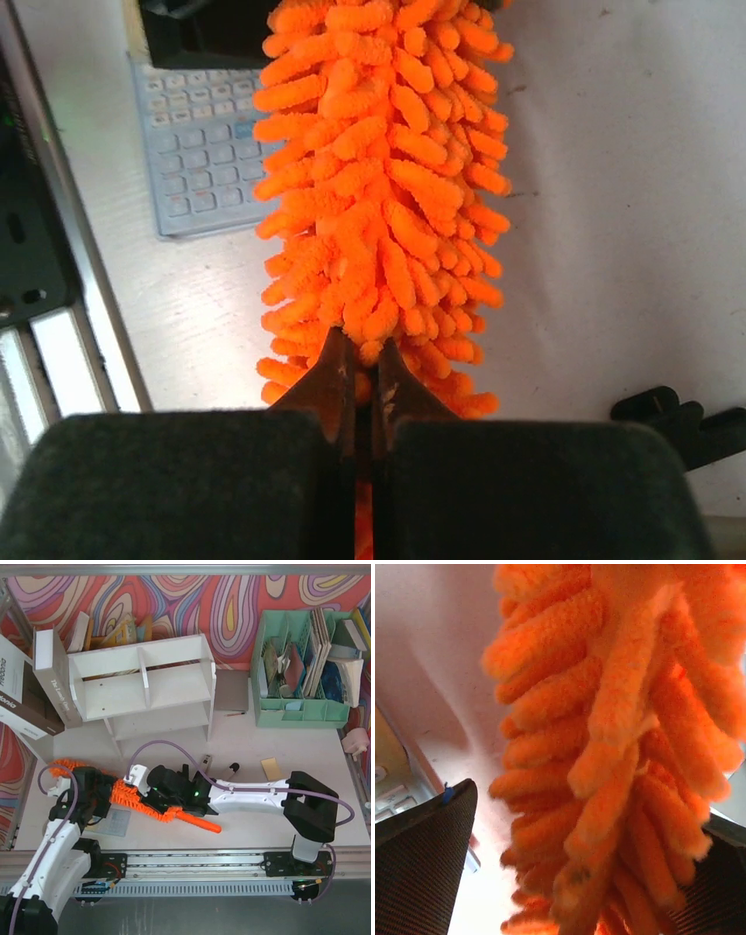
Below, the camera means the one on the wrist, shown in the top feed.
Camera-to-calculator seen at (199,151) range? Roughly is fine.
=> Roughly 22 cm from the viewpoint.
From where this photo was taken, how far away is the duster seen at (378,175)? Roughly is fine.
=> 13 cm from the camera.
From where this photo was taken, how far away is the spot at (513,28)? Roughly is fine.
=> Maybe 24 cm.
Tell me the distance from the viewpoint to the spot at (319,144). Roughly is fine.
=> The depth is 13 cm.
